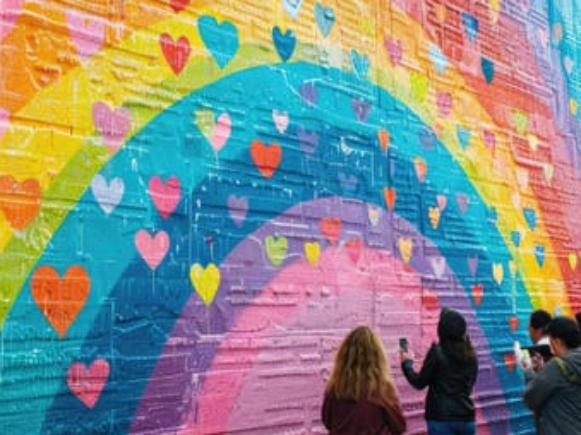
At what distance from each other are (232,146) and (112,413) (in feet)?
5.55

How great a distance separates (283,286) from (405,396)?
162cm

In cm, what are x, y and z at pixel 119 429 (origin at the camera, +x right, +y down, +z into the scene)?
(-81, 100, 479)

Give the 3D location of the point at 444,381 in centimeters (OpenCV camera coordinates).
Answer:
(93, 99, 632)

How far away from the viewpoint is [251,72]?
5883 millimetres

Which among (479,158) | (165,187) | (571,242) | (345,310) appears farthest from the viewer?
(571,242)

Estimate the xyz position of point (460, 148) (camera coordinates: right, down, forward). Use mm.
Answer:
(1315, -541, 8028)

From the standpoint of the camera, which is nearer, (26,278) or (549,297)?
(26,278)

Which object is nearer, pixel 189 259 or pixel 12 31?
pixel 12 31

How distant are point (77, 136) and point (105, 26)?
1.97ft

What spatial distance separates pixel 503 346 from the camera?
848cm

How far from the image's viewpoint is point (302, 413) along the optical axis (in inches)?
240

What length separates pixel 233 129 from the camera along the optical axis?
5.71 metres

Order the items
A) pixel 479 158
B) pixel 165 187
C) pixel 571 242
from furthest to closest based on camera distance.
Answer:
1. pixel 571 242
2. pixel 479 158
3. pixel 165 187

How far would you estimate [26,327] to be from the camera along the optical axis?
435cm

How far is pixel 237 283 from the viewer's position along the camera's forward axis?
18.5 ft

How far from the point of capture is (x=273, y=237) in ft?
19.5

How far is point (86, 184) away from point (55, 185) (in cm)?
19

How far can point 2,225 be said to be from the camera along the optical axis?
430 centimetres

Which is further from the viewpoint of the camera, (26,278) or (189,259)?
(189,259)

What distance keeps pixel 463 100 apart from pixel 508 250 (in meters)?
1.37

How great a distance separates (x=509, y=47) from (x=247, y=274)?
439 cm

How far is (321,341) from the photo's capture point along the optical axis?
626 cm
